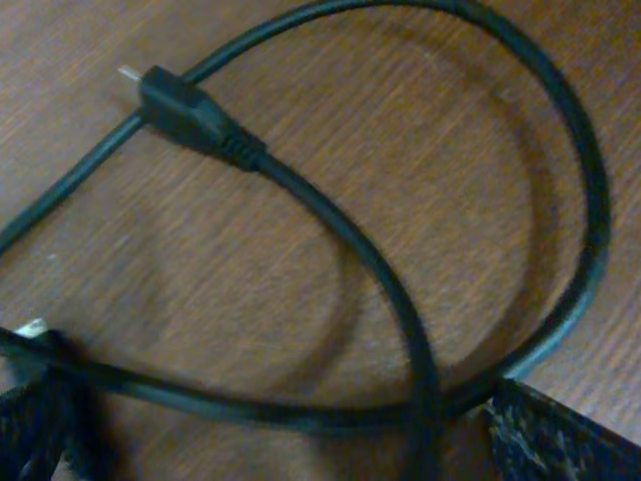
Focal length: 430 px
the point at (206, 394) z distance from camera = 112mm
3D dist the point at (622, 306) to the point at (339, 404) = 75mm
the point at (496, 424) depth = 97mm
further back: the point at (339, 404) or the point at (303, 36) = the point at (303, 36)
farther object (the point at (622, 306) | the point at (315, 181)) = the point at (315, 181)
